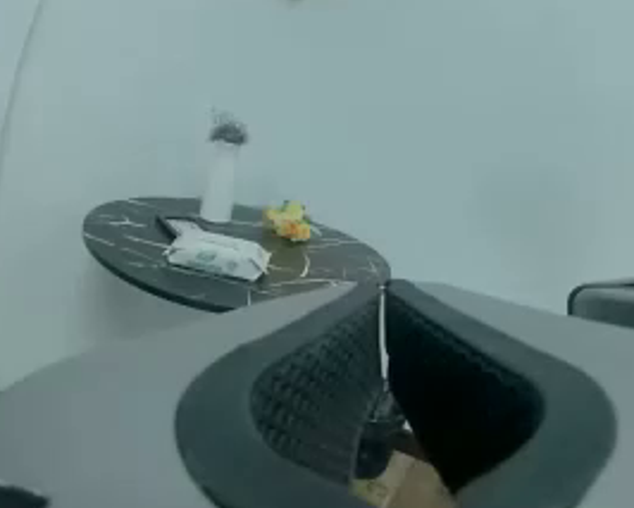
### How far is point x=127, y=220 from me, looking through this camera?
36.1 in.

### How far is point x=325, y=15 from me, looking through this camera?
48.5 in.

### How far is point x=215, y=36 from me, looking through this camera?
43.9 in.

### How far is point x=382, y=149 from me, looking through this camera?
46.1 in.

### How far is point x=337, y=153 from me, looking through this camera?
50.2 in.

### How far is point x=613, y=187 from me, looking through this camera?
31.2 in.

